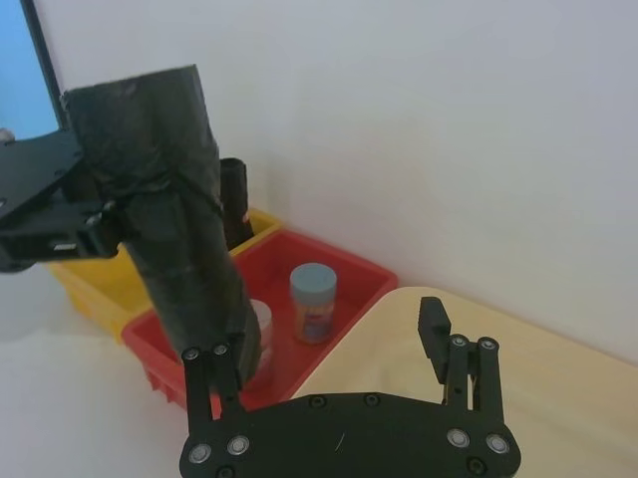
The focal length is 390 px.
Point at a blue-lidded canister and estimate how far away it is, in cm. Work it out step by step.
Location: (313, 281)
Edge pixels: (313, 263), (313, 343)
Size in the image = 343 - 263 = 80 px
Real size ≈ 8.8 cm
Distance from the camera = focal length * real size / size in the image = 390 * 8.8 / 80 = 42.9 cm
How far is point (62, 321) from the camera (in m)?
0.45
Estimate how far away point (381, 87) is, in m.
0.38
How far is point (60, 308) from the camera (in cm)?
46.8
